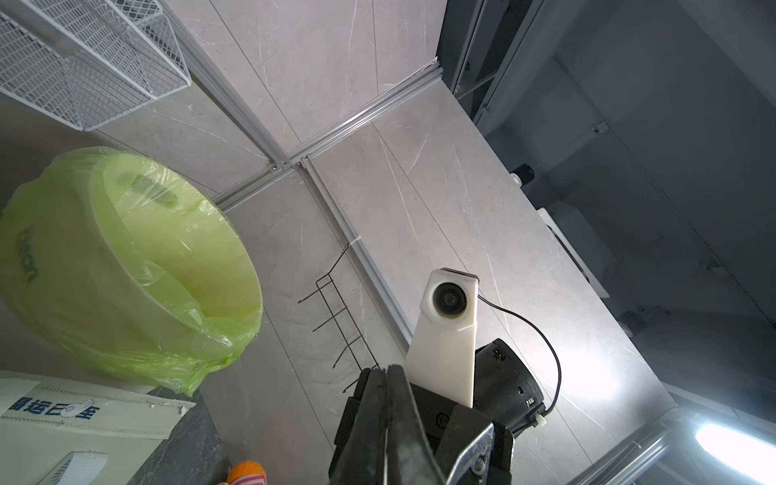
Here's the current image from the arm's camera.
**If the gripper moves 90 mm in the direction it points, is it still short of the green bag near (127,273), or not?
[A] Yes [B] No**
[A] Yes

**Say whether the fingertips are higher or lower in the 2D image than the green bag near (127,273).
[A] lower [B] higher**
[A] lower

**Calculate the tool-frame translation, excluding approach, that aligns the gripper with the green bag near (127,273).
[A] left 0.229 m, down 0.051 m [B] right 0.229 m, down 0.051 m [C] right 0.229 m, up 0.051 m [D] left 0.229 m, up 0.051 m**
[A] left 0.229 m, down 0.051 m

